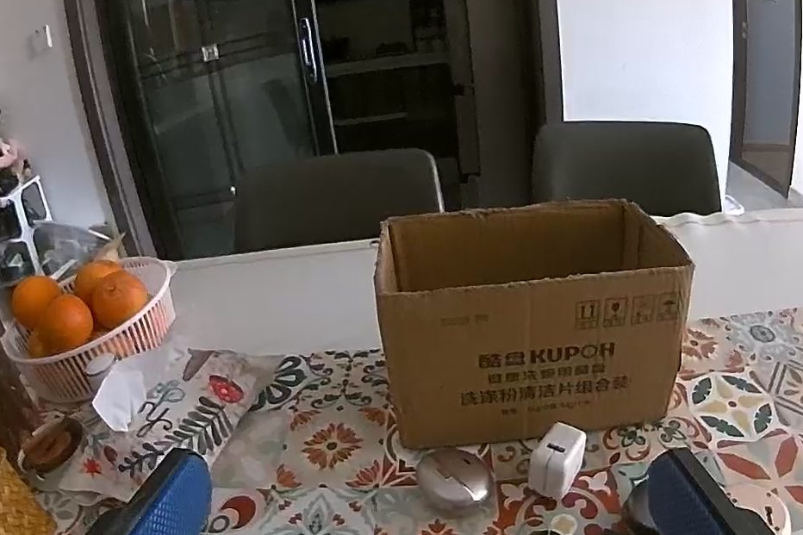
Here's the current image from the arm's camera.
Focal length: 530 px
Query: With the gripper opened to 0.08 meters, will the silver mouse fit between the fingers? (yes/no)
Result: Yes
Query: Find the distance between the cardboard box near 519,320 and the camera.
Result: 0.366 meters
Query: Which of the two, the silver mouse or the patterned tissue pouch, is further from the camera?
Result: The patterned tissue pouch
